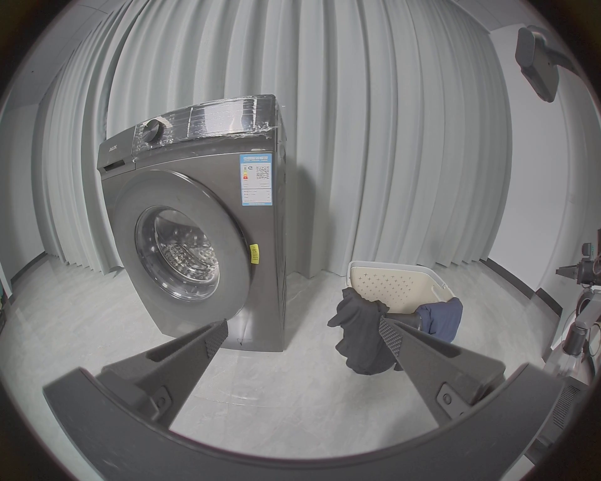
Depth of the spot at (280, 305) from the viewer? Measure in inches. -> Approx. 18.8 in
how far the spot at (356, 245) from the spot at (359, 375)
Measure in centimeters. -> Approx. 77.2 cm
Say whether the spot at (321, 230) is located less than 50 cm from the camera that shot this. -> No
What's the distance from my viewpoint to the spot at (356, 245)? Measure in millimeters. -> Approx. 1071 mm
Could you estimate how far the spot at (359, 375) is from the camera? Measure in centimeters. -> Approx. 49.1 cm
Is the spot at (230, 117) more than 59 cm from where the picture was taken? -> No
